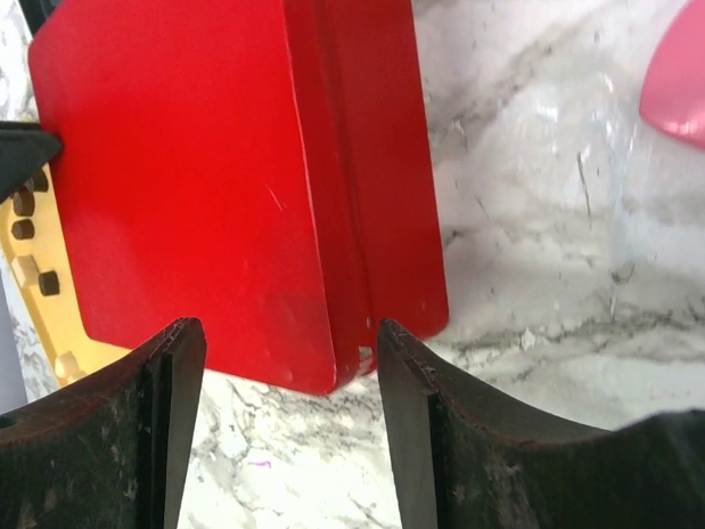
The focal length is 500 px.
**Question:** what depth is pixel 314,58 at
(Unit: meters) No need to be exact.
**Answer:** 0.16 meters or so.

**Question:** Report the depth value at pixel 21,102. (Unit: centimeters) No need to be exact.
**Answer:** Around 49 centimeters.

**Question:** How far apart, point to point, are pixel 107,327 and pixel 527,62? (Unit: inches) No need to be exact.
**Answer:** Best guess: 11 inches.

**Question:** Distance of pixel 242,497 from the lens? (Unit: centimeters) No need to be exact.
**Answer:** It's roughly 36 centimeters from the lens.

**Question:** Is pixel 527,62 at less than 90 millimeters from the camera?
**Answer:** no

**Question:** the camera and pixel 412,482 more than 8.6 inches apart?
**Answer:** no

